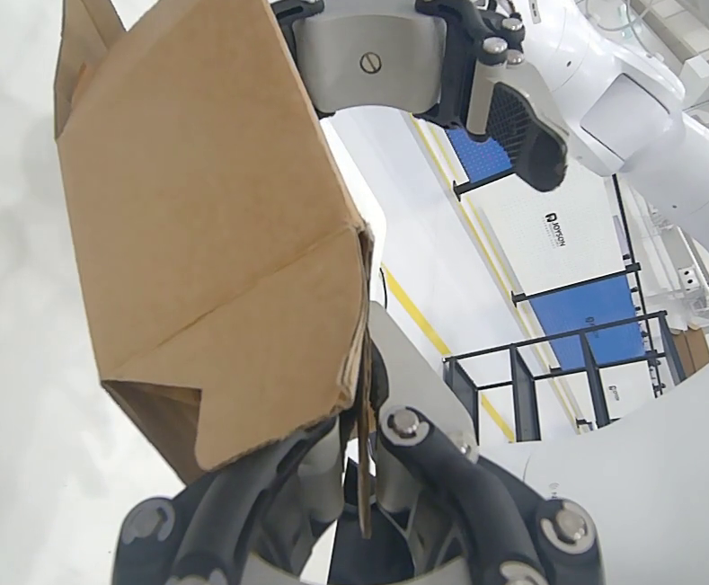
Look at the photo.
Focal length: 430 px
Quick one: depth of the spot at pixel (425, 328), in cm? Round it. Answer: 233
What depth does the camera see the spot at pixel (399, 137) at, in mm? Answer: 2791
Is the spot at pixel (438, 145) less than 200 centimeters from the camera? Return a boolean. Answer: False
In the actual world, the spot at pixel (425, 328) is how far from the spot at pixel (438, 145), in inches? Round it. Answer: 64
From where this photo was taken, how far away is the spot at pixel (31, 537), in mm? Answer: 219
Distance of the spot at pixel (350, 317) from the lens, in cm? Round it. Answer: 9
